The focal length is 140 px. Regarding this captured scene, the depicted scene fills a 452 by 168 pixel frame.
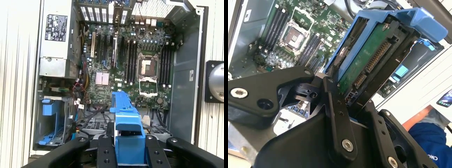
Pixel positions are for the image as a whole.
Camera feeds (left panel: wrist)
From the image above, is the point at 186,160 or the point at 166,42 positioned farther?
the point at 166,42

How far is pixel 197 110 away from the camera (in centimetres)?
34.5

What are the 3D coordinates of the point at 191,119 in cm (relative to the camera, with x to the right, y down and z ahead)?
(20.9, 8.8, 35.8)

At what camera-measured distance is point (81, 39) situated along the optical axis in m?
0.47

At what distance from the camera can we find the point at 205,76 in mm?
523

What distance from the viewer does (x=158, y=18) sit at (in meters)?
0.46

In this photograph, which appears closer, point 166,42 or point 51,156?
point 51,156

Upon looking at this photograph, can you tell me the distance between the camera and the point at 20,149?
19.93 inches

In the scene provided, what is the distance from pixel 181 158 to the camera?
10.5 centimetres

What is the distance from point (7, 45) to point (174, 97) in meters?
0.63

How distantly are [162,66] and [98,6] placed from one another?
287 mm

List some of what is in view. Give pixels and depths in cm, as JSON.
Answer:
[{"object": "blue bracket", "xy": [126, 129], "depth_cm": 10.7}]

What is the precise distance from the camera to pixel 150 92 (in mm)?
492

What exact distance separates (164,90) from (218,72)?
0.679ft

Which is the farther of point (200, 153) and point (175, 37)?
point (175, 37)

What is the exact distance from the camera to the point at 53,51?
13.28 inches

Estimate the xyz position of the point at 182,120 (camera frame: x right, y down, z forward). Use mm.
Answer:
(208, 103, 407)

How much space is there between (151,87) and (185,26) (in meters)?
0.22
